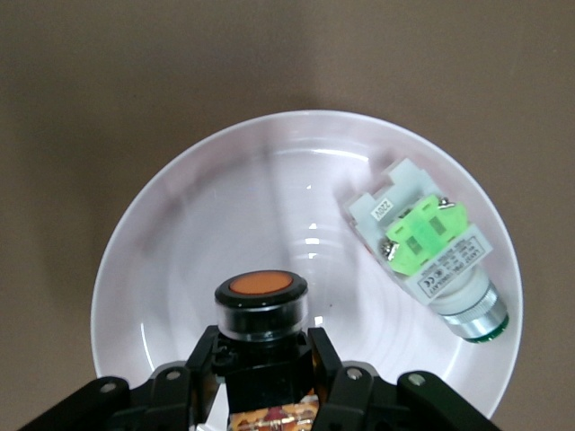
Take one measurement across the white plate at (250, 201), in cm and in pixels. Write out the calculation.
Physical size ≈ 17.1 cm
Edge pixels: (110, 238), (518, 272)
Apparent size = sqrt((518 - 110)^2 + (272 - 238)^2) = 409 px
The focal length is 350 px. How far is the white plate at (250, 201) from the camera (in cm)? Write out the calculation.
Distance from the camera = focal length * physical size / apparent size = 350 * 17.1 / 409 = 14.6 cm
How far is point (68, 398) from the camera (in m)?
0.103
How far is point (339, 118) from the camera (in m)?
0.137
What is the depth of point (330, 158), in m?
0.151
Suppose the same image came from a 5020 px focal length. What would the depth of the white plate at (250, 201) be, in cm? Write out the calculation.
Distance from the camera = focal length * physical size / apparent size = 5020 * 17.1 / 409 = 209.9 cm
